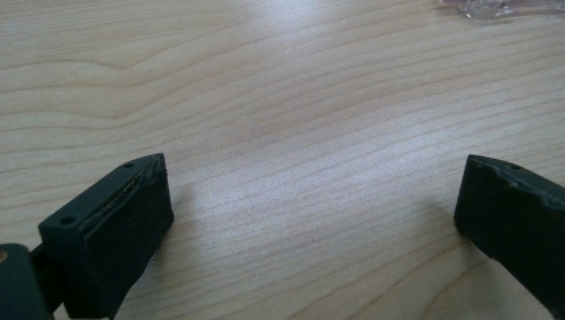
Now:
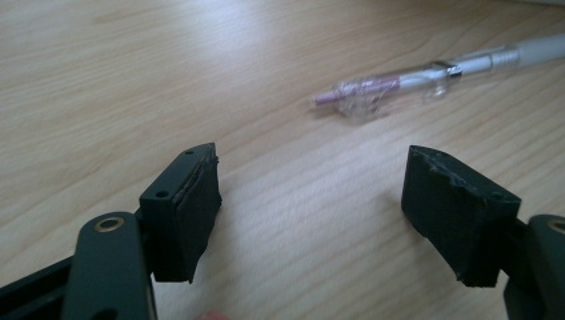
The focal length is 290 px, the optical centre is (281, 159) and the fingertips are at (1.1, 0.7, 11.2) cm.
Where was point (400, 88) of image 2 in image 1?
out of view
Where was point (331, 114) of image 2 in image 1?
[454, 13]
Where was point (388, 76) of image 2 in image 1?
out of view
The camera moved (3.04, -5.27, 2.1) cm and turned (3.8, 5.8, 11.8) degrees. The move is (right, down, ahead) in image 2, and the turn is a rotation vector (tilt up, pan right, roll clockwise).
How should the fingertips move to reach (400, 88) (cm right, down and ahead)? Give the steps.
Match in image 1: out of view, so can't triangulate
Depth by eye ~ 12.0 cm
Right of the camera = (x - centre x) * depth / focal length = (400 - 281) * 12.0 / 290 = 4.9 cm
Down from the camera = (y - centre y) * depth / focal length = (88 - 159) * 12.0 / 290 = -2.9 cm
From the fingertips = (right, down, depth) - fingertips = (4.9, -2.9, 12.0) - (1.1, 0.7, 11.2) = (3.8, -3.6, 0.8) cm
Between the fingers? no
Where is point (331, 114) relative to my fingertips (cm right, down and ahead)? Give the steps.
Match in image 1: (454, 13)
Lens distortion: small
Without the rotation = (454, 13) rotated by (-3.8, -5.8, -11.8) degrees = (383, 16)
Disparity in y = 16 - 114 = -98 px
Pixels from centre = 16 - 159 = -143 px
Depth = (focal length * move down - pixels from centre * move ahead) / disparity = (290 * (-5.27) - (-143) * 2.1) / (-98) = (-1528.3 - (-300.3)) / (-98) = -1228 / (-98) = 12.5 cm
Right of the camera = (x - centre x) * depth / focal length = (331 - 281) * 12.5 / 290 = 2.2 cm
Down from the camera = (y - centre y) * depth / focal length = (114 - 159) * 12.5 / 290 = -1.9 cm
From the fingertips = (right, down, depth) - fingertips = (2.2, -1.9, 12.5) - (1.1, 0.7, 11.2) = (1.1, -2.6, 1.3) cm
Between the fingers? no
